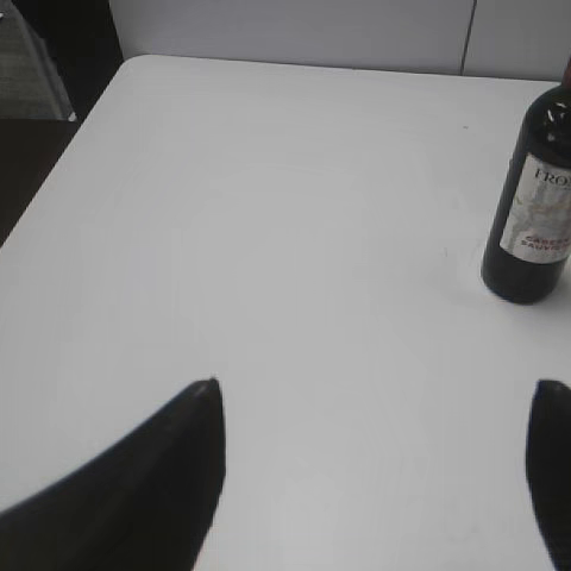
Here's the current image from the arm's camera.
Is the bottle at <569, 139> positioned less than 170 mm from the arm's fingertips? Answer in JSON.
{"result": false}
